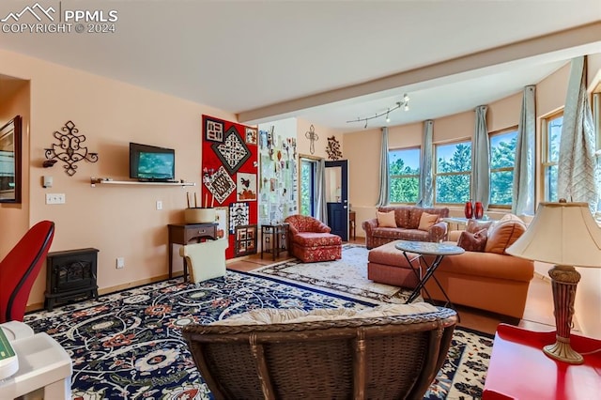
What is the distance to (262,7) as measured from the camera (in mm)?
2275

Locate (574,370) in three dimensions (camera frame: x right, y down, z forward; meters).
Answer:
(1.17, 0.73, 1.21)

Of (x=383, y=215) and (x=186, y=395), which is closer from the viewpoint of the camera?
(x=186, y=395)

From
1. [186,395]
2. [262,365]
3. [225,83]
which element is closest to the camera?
[262,365]

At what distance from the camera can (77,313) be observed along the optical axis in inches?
115

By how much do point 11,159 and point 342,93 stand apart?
4275 mm

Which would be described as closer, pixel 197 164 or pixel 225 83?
pixel 225 83

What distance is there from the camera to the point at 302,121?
6863mm

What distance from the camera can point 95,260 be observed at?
130 inches

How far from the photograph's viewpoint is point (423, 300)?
326cm

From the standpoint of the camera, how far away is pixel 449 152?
6.73 m

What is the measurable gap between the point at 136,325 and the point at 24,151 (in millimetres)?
2422

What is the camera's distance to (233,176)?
5.16 metres

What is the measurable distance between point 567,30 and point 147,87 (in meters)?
4.78

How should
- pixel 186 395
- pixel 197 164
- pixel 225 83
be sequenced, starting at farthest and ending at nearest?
1. pixel 197 164
2. pixel 225 83
3. pixel 186 395

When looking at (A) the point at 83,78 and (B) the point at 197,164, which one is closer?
(A) the point at 83,78

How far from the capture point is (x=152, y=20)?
242cm

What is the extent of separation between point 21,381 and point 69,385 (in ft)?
0.43

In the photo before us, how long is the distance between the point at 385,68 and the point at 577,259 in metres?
2.86

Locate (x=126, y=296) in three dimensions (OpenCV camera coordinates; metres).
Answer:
(-2.10, 1.16, 3.42)

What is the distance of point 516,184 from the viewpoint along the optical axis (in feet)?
15.8

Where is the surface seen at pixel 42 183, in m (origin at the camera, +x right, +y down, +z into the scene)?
(-2.85, -0.18, 3.14)

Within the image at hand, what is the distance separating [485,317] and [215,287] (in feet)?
10.2
